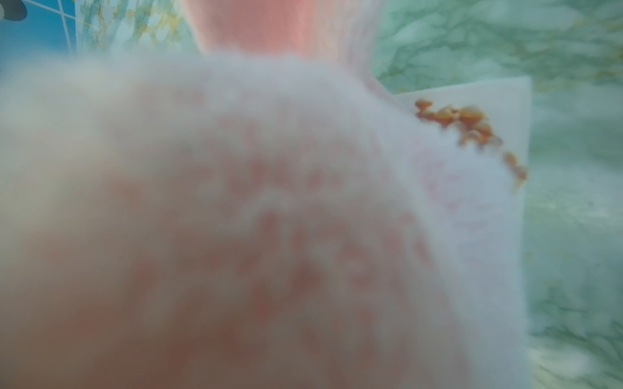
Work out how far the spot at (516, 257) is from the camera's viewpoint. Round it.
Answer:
3 inches
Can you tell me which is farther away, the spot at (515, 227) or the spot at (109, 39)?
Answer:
The spot at (109, 39)
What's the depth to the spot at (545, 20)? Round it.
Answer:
3 inches
